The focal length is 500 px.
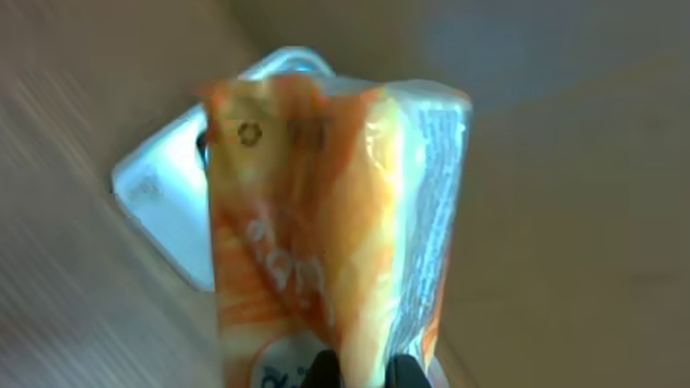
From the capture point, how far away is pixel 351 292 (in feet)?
0.256

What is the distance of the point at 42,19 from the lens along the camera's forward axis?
0.281 m

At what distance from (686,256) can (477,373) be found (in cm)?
22.1

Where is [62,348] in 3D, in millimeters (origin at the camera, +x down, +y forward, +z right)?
(76, 253, -138)

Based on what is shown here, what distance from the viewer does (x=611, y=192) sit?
0.927ft

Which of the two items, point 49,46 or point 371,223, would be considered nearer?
point 371,223

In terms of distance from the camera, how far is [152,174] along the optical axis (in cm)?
25.3

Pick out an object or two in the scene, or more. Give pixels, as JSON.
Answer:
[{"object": "orange packet", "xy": [324, 230]}]

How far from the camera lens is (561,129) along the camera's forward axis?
0.281m

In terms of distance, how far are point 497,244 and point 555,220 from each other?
0.167ft

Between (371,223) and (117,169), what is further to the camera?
(117,169)

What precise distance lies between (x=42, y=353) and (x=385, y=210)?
0.787 ft

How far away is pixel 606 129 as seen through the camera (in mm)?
265

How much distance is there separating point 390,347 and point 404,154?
0.103ft

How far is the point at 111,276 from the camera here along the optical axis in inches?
10.78

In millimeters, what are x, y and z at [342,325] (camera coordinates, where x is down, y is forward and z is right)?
(21, 79, 0)

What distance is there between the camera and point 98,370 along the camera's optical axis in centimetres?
26.1

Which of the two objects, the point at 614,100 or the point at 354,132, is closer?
the point at 354,132
